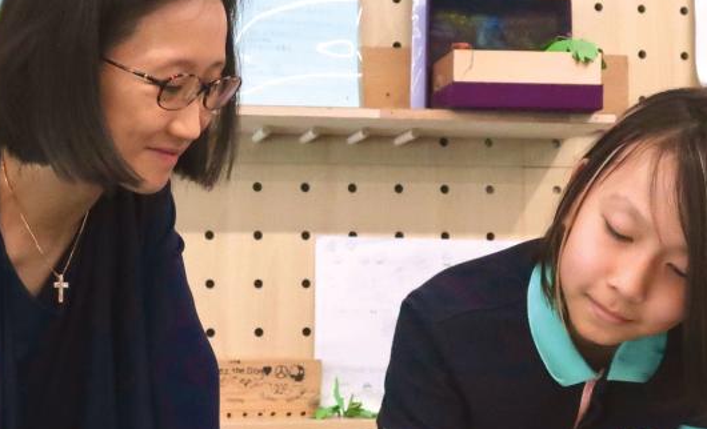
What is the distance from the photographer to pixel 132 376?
1090mm

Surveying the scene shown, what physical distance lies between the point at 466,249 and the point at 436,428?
99 centimetres

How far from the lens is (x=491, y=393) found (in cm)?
114

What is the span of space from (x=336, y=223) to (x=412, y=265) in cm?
16

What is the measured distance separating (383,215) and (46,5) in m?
1.20

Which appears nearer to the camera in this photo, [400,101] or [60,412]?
[60,412]

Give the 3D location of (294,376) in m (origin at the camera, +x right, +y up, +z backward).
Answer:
(-0.10, -0.28, -1.94)

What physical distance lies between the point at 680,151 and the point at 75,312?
0.58m

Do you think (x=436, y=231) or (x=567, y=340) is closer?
(x=567, y=340)

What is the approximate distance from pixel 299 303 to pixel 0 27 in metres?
1.15

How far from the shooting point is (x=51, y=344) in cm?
105

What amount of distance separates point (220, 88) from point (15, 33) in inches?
7.4

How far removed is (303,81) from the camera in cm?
196

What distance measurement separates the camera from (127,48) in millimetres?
947

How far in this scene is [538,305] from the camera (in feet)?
3.79

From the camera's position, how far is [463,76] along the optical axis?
1854 mm

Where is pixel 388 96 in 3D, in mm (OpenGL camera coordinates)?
(63, 210, -2031)

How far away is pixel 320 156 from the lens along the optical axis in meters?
2.07

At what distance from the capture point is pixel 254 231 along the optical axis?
205 cm

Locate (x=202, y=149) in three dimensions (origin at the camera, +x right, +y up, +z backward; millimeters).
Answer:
(-151, 64, -1132)

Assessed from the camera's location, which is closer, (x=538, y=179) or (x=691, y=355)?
(x=691, y=355)
